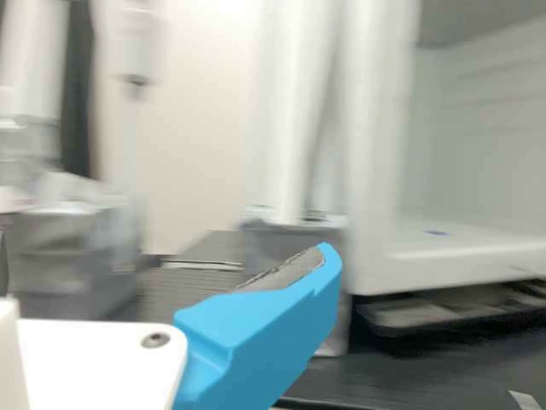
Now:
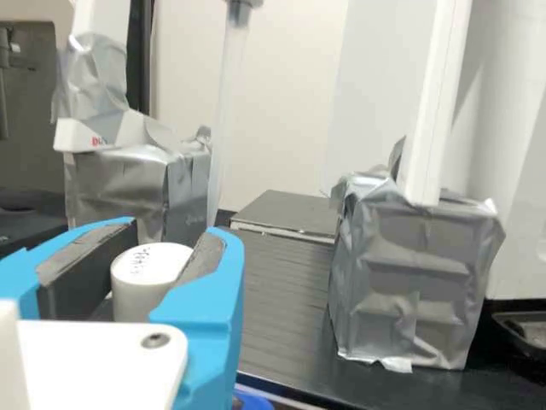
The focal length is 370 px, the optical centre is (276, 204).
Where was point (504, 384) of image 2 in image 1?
[375, 363]
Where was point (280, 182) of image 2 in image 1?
[228, 222]
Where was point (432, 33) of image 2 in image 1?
[280, 98]
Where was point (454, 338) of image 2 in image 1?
[332, 330]
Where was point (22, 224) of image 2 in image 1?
out of view
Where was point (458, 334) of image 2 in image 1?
[335, 326]
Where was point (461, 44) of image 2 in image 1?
[300, 104]
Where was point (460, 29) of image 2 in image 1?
[297, 94]
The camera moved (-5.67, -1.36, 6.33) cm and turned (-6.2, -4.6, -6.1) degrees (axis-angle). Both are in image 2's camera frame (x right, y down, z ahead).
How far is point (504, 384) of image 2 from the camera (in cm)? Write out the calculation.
In image 1: (375, 363)
Lens distortion: small
Corrected for the turn = (375, 363) rotated by (6.2, 4.6, 6.1) degrees = (388, 331)
Shift in x = 388 - 504 = -116 px
Pixels from centre = 388 - 276 = 112 px
Depth = (focal length · move right - pixels from centre · move ahead) / shift = (370 · (-5.67) - 112 · 6.33) / (-116) = (-2097.9 - 708.96) / (-116) = -2806.86 / (-116) = 24.2 cm
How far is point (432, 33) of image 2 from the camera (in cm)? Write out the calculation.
In image 1: (280, 98)
Lens distortion: small
Corrected for the turn = (280, 98) rotated by (6.2, 4.6, 6.1) degrees = (324, 55)
Shift in x = 324 - 432 = -108 px
Pixels from centre = 324 - 276 = 48 px
Depth = (focal length · move right - pixels from centre · move ahead) / shift = (370 · (-5.67) - 48 · 6.33) / (-108) = (-2097.9 - 303.84) / (-108) = -2401.74 / (-108) = 22.2 cm
